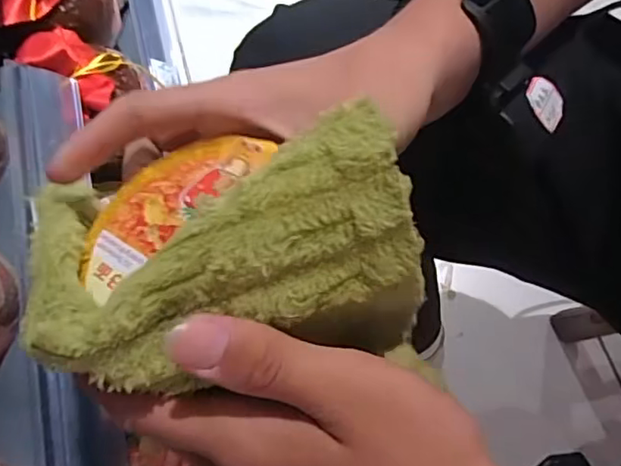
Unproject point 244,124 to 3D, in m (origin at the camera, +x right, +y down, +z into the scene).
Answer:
(-0.026, -0.043, 0.228)

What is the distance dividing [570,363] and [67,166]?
2.227ft

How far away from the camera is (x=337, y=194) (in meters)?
0.173

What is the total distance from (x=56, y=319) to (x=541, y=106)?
0.787 ft

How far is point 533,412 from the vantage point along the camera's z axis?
70.1 cm

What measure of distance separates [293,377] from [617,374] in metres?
0.676

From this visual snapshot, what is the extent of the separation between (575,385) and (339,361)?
636 millimetres

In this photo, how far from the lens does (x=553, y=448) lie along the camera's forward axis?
67.7cm

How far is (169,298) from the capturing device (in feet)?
0.572

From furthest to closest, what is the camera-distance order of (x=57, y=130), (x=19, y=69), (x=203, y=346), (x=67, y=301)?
(x=57, y=130), (x=19, y=69), (x=67, y=301), (x=203, y=346)

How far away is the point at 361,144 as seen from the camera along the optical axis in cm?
17.1

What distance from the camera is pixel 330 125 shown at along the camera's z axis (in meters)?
0.178

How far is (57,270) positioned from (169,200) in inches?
1.92

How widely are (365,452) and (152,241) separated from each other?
0.355 ft

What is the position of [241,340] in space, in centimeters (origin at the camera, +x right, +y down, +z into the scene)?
(-2.1, 3.2, 17.2)

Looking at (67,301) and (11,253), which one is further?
(11,253)

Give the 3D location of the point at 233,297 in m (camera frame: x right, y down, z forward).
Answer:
(-0.024, 0.020, 0.177)

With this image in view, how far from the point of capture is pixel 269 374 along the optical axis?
0.557ft

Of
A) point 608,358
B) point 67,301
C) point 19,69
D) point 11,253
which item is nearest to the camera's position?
point 67,301

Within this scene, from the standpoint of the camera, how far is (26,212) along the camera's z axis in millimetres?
406

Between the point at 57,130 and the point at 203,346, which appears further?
the point at 57,130

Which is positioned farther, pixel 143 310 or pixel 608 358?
pixel 608 358

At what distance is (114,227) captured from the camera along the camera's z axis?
23.0cm
